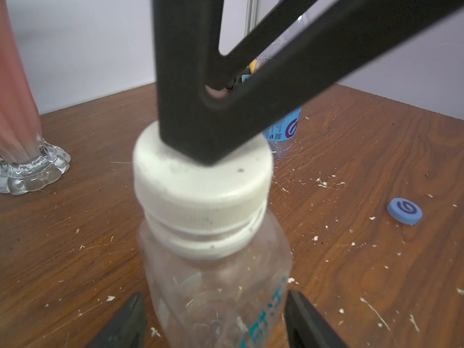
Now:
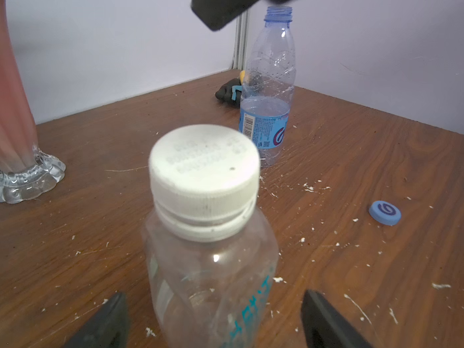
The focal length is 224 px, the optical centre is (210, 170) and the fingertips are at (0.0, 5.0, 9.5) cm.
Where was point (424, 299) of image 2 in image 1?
[448, 305]
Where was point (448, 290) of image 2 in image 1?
out of view
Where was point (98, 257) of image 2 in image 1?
[103, 251]
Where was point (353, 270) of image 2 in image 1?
[370, 272]
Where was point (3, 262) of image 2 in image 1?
[7, 255]
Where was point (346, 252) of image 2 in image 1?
[362, 252]
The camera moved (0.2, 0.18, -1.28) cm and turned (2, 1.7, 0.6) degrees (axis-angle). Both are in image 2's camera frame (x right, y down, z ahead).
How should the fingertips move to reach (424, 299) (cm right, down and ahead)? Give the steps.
In image 1: (448, 305)
Lens distortion: small
Corrected for the turn = (448, 305) rotated by (-2, -1.7, -0.6) degrees = (441, 309)
Shift in x = 441 - 424 = 17 px
Pixels from centre = 441 - 210 = 231 px
Depth = (focal length * move right - pixels from centre * move ahead) / shift = (224 * 0.2 - 231 * (-1.28)) / 17 = (44.8 - (-295.68)) / 17 = 340.48 / 17 = 20.0 cm
Right of the camera: about 19.3 cm
Down from the camera: about 10.7 cm
From the fingertips = (right, down, depth) - fingertips = (19.3, 10.7, 20.0) - (0.0, 5.0, 9.5) = (19.3, 5.7, 10.5) cm
Between the fingers? no
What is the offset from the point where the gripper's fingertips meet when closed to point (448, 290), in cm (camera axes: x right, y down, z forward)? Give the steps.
In image 1: out of view, so can't triangulate
Estimated depth: about 21.6 cm
Right of the camera: about 23.2 cm
Down from the camera: about 10.8 cm
From the fingertips = (right, down, depth) - fingertips = (23.2, 10.8, 21.6) - (0.0, 5.0, 9.5) = (23.2, 5.8, 12.1) cm
Between the fingers? no
